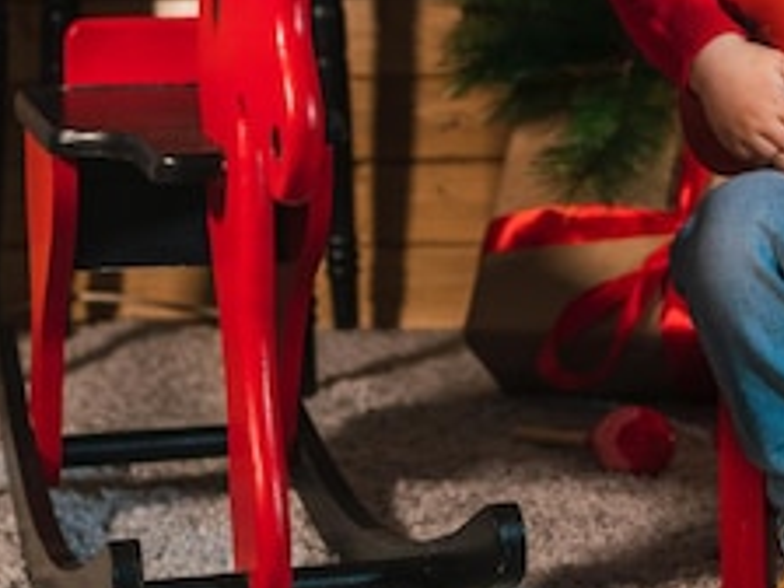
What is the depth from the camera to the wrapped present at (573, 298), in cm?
257.6
